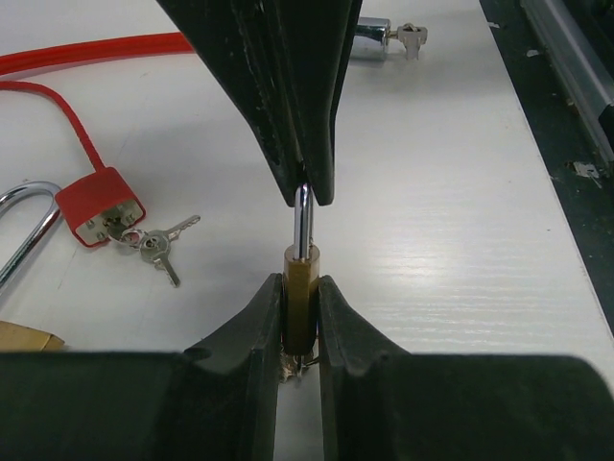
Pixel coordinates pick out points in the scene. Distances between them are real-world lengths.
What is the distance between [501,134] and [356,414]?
0.197 m

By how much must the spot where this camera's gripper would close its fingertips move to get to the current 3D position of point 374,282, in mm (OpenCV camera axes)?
(32, 2, 13)

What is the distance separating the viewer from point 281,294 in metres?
0.124

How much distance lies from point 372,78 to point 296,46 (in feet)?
0.589

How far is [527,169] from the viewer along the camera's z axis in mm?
188

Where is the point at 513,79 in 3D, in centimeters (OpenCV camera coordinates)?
(14.0, -10.7, 25.3)

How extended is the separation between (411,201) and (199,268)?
10.8 centimetres

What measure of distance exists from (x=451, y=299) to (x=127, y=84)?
10.21 inches

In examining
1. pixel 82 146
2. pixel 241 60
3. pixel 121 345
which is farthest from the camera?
pixel 82 146

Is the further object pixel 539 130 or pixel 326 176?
pixel 539 130

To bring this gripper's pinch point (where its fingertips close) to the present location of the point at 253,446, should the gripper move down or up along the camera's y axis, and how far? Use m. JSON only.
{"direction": "down", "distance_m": 0.021}

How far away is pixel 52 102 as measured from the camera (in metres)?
0.265

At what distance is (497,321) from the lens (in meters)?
0.148

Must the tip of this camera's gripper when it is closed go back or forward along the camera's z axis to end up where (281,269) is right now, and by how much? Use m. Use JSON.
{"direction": "forward", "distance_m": 0.021}

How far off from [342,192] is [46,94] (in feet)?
0.765

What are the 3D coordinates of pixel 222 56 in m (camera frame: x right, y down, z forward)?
(-0.019, -0.039, 0.080)

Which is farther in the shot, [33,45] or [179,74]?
[33,45]

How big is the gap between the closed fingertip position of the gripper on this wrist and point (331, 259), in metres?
0.027

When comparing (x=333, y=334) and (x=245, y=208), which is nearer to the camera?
(x=333, y=334)

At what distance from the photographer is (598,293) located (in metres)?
0.166

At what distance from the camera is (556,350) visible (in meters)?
0.140

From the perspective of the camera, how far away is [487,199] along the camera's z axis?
0.180 m

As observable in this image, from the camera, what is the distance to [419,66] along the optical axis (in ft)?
0.795

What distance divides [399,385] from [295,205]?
0.092m

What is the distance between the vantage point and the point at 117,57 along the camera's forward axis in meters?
0.290

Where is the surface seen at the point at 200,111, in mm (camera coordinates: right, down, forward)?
(-71, -80, 241)

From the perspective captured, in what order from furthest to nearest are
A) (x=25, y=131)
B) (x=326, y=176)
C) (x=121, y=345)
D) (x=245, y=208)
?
1. (x=25, y=131)
2. (x=245, y=208)
3. (x=121, y=345)
4. (x=326, y=176)
